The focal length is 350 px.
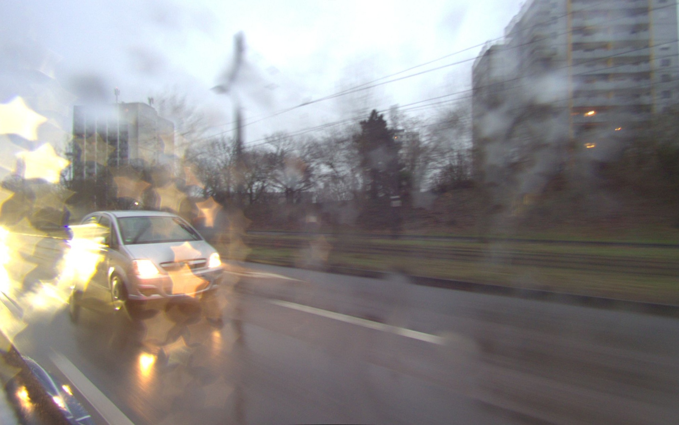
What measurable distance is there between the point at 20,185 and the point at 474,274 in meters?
43.6

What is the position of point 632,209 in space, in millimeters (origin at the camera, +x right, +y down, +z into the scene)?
(22852, -150, 27029)

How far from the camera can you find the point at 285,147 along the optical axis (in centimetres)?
4236

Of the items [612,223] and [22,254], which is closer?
[22,254]

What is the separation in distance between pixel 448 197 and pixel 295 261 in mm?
30983

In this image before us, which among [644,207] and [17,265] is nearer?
[17,265]

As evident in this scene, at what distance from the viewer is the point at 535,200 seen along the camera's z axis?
3286 cm

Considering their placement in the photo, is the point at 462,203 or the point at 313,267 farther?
the point at 462,203

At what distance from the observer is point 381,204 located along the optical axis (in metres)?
42.3

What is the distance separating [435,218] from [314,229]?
1397 centimetres

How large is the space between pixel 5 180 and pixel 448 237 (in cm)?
4193

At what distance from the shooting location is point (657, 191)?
28.0 m

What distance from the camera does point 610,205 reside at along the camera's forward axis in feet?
93.2

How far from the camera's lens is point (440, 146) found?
2866 cm

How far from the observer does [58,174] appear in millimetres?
29108

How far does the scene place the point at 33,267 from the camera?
11370 mm

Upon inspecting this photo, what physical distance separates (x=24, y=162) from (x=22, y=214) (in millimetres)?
7447

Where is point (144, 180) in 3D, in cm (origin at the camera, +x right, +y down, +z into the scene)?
(-2351, -376, 4374)

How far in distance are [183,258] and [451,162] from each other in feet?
103

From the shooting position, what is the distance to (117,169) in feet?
75.6

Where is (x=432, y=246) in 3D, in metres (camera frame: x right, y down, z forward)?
(4.85, 1.70, 17.45)

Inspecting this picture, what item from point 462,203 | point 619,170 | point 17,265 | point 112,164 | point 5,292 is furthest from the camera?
point 462,203

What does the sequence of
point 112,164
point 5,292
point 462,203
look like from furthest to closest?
point 462,203 > point 112,164 > point 5,292
